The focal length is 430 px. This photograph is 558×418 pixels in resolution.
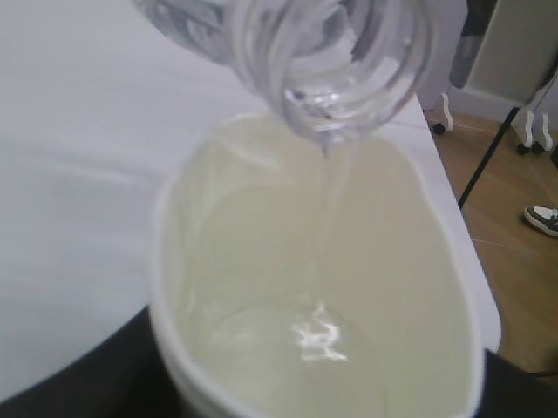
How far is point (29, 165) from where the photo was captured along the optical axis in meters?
0.260

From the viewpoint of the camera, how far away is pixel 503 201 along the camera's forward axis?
1623 mm

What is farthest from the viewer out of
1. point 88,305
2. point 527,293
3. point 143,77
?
point 527,293

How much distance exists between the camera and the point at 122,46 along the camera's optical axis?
40.5 centimetres

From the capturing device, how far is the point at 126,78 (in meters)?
0.362

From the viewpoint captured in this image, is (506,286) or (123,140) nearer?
(123,140)

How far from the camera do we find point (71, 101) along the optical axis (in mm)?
320

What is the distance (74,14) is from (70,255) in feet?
1.056

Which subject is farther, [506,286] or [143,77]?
[506,286]

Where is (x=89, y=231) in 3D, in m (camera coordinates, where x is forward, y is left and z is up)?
(0.231, 0.102, -0.020)

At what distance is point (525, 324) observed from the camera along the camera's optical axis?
1.191m

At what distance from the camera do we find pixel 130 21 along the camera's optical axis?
45.1cm

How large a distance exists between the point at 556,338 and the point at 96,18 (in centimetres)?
132.0

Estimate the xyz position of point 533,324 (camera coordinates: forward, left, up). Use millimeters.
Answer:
(1196, -702, -359)

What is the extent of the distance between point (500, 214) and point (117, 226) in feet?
5.209

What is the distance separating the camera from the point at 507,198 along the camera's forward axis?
5.396 feet

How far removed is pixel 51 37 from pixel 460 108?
6.714 feet
